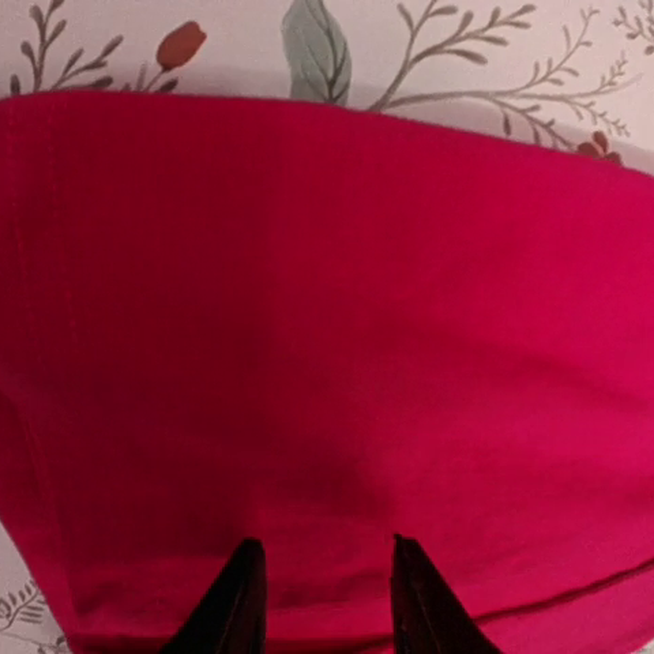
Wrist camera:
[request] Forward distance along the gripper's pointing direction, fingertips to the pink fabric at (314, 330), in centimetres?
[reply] 1.6 centimetres
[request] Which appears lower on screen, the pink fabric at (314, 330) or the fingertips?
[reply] the fingertips
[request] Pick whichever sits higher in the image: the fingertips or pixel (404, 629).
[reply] the fingertips
